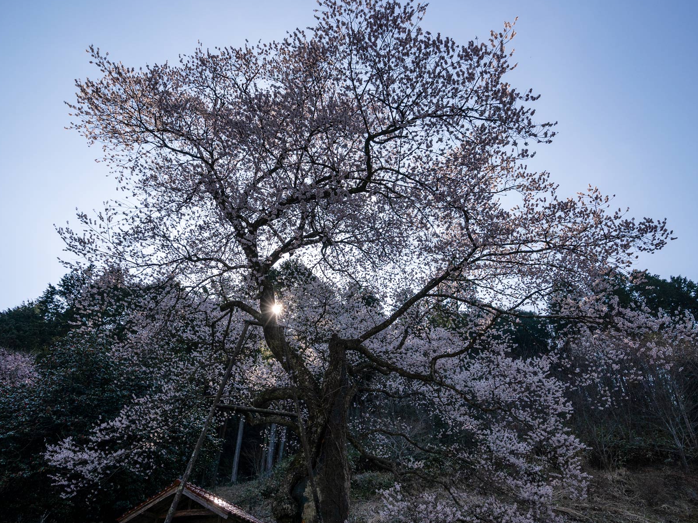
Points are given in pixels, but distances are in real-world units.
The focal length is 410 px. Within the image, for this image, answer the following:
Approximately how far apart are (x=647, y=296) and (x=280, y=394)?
24.7 m

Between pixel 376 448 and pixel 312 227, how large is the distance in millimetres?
11977

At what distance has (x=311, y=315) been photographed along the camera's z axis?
11.3 metres

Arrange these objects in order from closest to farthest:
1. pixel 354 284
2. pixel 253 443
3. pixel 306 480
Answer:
1. pixel 306 480
2. pixel 354 284
3. pixel 253 443

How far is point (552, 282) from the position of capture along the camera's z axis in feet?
24.4

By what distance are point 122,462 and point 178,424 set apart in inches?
72.3

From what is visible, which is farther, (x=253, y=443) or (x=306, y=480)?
(x=253, y=443)

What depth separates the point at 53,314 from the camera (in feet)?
84.3

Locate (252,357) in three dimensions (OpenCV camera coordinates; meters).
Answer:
(-2.92, 2.90, 11.87)

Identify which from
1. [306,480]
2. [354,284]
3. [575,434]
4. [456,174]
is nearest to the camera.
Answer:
[306,480]

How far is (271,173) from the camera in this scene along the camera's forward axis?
7.56m

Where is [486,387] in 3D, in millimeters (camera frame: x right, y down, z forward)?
(4273, 3956, 12828)

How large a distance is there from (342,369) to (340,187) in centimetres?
312

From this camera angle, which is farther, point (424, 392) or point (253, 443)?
point (253, 443)

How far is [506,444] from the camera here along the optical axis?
12.0 m

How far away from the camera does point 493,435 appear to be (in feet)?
42.3

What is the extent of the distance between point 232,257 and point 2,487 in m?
10.0

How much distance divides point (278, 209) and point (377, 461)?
4.58m

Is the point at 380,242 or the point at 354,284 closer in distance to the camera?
the point at 380,242

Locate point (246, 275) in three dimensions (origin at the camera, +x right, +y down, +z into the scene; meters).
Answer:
(-2.08, 0.28, 8.04)

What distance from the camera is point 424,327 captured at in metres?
9.97

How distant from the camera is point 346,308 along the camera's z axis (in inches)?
465

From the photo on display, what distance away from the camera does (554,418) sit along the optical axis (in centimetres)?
1186
